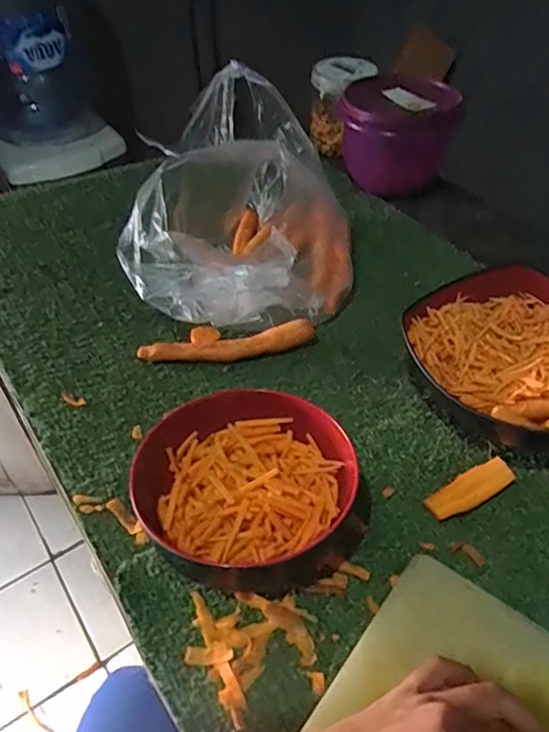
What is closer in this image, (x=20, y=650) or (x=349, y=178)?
(x=349, y=178)

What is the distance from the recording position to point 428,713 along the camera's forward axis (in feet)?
0.862

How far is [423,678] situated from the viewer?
29.7cm

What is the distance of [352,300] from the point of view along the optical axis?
0.591 metres

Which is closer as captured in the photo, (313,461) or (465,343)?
(313,461)

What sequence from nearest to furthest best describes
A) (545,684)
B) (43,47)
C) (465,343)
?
(545,684), (465,343), (43,47)

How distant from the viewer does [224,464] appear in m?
0.381

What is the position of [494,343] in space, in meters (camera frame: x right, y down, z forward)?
(0.180, -0.018, 0.456)

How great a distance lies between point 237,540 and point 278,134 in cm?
47.1

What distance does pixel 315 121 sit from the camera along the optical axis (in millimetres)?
803

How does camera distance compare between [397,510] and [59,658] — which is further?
[59,658]

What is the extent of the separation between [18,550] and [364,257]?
1.328 m

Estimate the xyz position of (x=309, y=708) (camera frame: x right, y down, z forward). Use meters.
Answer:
(0.020, 0.194, 0.316)

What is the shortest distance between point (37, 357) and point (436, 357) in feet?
1.175

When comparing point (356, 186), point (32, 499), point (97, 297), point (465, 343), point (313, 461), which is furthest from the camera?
point (32, 499)

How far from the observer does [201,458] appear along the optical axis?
401 mm

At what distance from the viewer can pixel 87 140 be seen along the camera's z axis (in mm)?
1320

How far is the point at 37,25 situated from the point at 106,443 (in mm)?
961

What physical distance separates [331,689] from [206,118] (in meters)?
0.536

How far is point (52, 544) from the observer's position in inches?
59.80

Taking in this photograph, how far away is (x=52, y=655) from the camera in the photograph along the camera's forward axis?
4.297 ft

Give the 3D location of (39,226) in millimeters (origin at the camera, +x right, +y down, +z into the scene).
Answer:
(-287, -170, 695)

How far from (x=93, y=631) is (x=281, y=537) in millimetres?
1204
